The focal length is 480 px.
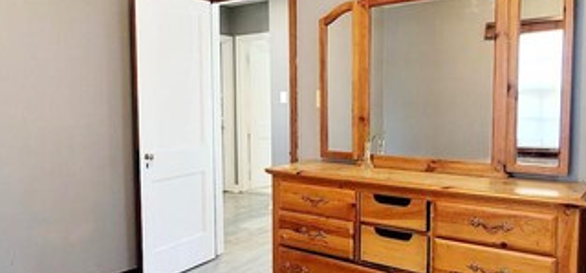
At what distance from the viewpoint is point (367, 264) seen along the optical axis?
2.41 m

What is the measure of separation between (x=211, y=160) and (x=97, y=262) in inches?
41.3

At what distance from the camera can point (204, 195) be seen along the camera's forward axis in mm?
3478

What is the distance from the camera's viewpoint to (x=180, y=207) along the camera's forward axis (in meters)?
3.27

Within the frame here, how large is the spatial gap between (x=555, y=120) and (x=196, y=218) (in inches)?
90.6

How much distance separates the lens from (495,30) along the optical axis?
2.42 meters

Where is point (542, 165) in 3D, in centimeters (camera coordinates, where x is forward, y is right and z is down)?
(235, 116, 14)

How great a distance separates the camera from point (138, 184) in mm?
3119

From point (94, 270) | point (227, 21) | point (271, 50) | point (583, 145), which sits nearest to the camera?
point (583, 145)

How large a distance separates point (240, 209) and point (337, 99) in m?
2.55

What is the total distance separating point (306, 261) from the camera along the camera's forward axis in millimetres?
2619

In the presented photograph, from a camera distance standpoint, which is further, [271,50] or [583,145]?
[271,50]

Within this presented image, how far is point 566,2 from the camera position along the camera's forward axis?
224 cm

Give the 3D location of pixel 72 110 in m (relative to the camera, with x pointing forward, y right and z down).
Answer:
(2.74, -1.31, -0.15)

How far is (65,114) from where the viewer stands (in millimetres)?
2709

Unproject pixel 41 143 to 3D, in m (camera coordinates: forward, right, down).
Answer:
(2.60, -1.42, 0.04)

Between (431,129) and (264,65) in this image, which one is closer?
(431,129)

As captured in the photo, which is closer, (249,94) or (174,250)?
(174,250)

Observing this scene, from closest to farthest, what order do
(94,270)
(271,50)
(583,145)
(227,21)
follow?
(583,145)
(94,270)
(271,50)
(227,21)

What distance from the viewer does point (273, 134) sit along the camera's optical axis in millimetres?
5178

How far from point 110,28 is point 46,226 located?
49.0 inches

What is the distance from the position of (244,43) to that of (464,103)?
12.1 feet

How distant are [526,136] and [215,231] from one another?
222cm
